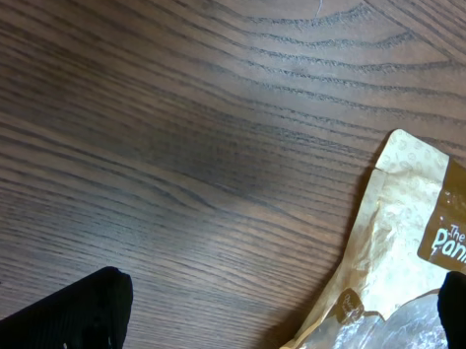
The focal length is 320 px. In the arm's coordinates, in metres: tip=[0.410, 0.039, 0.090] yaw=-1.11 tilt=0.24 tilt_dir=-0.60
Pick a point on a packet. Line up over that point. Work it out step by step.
Packet: at (440, 223)
Going straight down, the gripper lands at: (244, 175)
Error right in the image ≈ 0.116 m
Error up in the image ≈ -0.029 m
Image right, in the arm's axes = (cos(yaw), sin(yaw)) = (cos(-1.11), sin(-1.11)) = (0.445, -0.896)
Image up, in the arm's axes = (-sin(yaw), cos(yaw)) = (0.896, 0.445)
Move = error right · image right + error up · image up = 0.116 · (0.445, -0.896) + (-0.029) · (0.896, 0.445) = (0.026, -0.117) m
Goal = tip + move = (0.410, 0.039) + (0.026, -0.117) = (0.436, -0.078) m
Length of the move = √(0.026² + (-0.117)²) = 0.120 m
Already lined up (within 0.02 m)? 0.120 ≥ 0.02, so no
